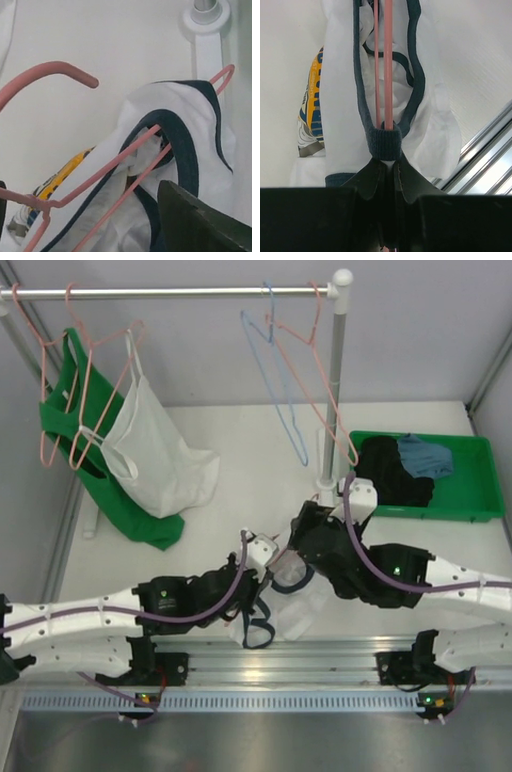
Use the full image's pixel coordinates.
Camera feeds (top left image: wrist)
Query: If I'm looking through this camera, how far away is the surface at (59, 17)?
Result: It's roughly 506mm from the lens.
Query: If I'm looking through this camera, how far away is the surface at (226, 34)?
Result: It's roughly 428mm from the lens.
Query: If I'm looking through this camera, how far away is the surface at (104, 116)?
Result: It's roughly 431mm from the lens.
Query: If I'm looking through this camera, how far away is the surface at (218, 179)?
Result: It's roughly 297mm from the lens.
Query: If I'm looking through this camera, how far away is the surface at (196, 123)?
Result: It's roughly 284mm from the lens.
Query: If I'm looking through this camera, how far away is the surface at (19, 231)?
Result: It's roughly 359mm from the lens.
